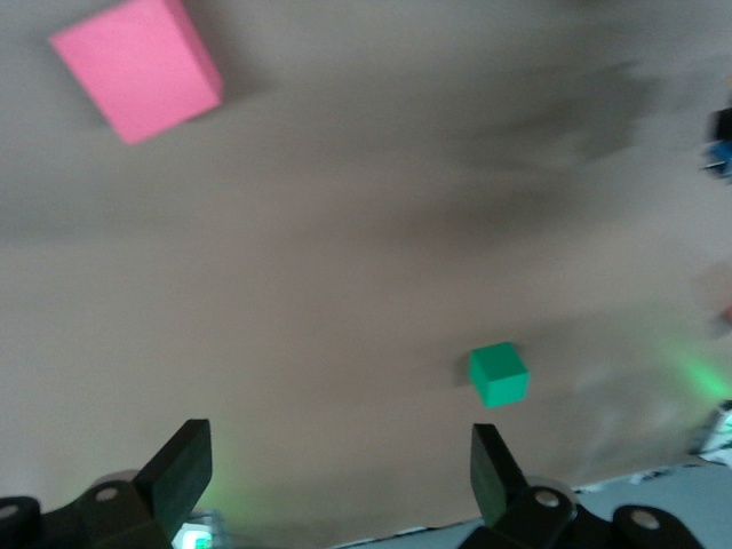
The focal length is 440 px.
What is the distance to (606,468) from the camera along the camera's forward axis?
0.825 metres

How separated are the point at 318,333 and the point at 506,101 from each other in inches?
10.80

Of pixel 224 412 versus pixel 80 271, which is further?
pixel 224 412

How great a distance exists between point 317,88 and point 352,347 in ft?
0.869

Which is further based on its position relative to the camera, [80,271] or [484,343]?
[484,343]

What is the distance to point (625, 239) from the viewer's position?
47.7cm

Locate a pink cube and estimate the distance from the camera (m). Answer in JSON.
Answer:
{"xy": [138, 68], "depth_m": 0.231}

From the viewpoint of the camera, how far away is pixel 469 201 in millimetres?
401

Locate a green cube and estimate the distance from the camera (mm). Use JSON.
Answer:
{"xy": [500, 373], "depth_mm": 501}

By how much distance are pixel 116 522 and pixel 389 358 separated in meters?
0.418

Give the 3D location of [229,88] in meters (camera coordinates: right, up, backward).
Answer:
(-0.096, 0.130, -0.300)

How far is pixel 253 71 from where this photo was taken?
29.8 centimetres

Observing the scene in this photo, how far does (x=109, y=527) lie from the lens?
0.090 metres

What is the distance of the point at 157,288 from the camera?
0.380m

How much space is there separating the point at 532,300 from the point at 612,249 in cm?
10.1

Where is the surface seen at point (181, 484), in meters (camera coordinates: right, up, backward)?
(-0.055, -0.060, -0.128)

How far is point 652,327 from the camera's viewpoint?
0.587 metres

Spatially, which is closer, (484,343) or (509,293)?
(509,293)

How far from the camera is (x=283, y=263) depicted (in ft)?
1.295
